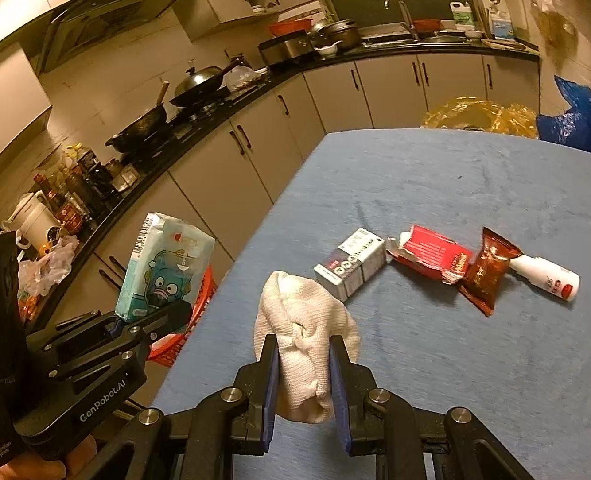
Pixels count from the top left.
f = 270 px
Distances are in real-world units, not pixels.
Between point column 398, row 273 and point column 141, row 186, the distance is 0.855 m.
Along the optical axis, point column 81, row 246 lies beyond point column 398, row 273 by 0.367 m.
The estimated depth of point column 141, row 186 from the camera is 0.808 m.
Relative to the camera, point column 280, row 40 sits at a depth of 1.356 m.
Point column 268, row 97 lies at a distance from point column 81, row 246 of about 1.132 m.
Looking at point column 438, row 160 and point column 268, row 97, the one further back is point column 268, row 97.
The z-distance from the camera to point column 277, row 169 is 1.435 m.
The straight-line distance between point column 277, row 169 and point column 438, row 160 is 1.108 m.
